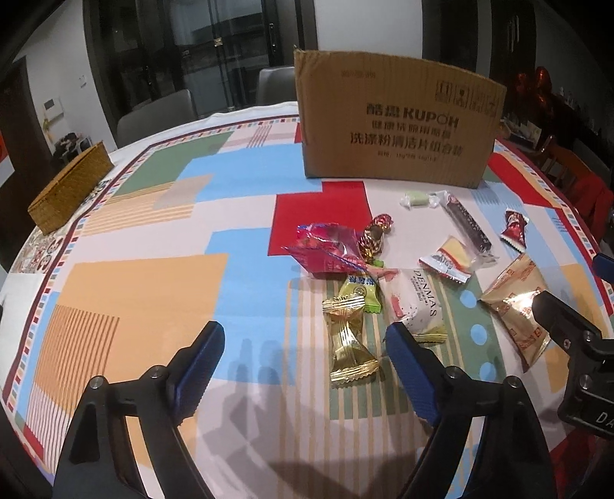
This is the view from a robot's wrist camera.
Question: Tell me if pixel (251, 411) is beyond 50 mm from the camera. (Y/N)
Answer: Y.

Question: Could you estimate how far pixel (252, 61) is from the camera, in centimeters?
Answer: 112.8 cm.

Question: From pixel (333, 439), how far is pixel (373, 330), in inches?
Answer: 3.0 in.

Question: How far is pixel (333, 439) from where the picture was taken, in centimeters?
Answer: 10.8 cm.

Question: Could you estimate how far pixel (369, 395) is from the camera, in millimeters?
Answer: 123 mm.

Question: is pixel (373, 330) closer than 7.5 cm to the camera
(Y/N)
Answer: N.

